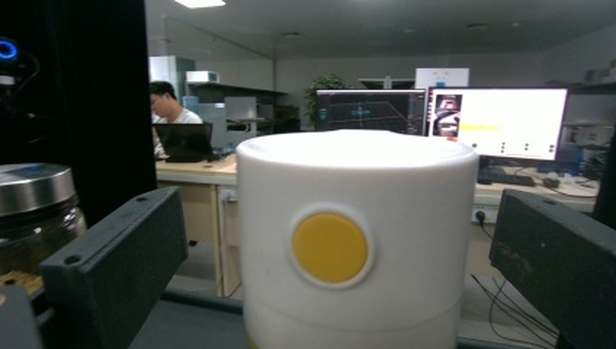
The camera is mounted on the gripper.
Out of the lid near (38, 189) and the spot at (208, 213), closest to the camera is the lid near (38, 189).
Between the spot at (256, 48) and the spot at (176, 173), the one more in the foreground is the spot at (176, 173).
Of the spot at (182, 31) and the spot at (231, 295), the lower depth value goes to the spot at (231, 295).
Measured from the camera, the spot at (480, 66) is 16 feet away.
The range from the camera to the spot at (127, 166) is 4 feet.
